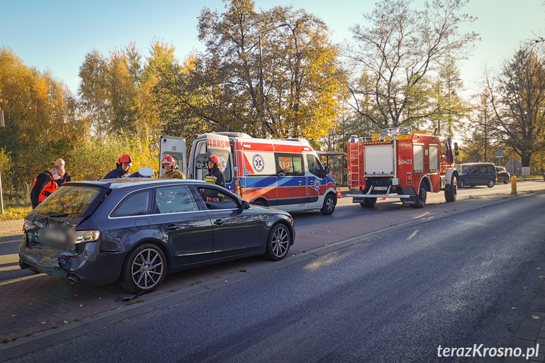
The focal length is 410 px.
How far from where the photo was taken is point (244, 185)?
1112 centimetres

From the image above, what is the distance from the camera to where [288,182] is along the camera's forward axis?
40.9ft

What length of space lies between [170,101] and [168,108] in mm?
459

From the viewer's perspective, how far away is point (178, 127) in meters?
23.6

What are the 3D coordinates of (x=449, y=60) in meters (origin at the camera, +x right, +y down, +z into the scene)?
(15.53, -10.65, 35.94)

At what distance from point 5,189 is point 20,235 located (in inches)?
576

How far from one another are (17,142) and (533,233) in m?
33.9

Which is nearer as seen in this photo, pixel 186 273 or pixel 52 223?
pixel 52 223

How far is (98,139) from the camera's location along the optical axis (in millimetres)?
29359

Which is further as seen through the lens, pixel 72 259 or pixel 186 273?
pixel 186 273

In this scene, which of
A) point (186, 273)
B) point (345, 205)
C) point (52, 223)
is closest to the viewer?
point (52, 223)

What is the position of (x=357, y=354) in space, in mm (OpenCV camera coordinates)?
(744, 1511, 3572)

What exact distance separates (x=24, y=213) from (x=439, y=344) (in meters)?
15.7

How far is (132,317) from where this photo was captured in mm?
4543

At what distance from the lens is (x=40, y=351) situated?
12.1 feet

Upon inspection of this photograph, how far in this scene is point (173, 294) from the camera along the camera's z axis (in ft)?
17.4

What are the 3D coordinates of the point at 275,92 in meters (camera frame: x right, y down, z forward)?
(0.14, -5.03, 23.11)

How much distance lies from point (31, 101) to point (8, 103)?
5.70 feet

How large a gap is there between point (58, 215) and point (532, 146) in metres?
53.9

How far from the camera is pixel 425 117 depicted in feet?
119

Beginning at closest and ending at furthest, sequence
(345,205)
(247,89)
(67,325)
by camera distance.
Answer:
1. (67,325)
2. (345,205)
3. (247,89)

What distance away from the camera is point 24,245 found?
17.8 feet
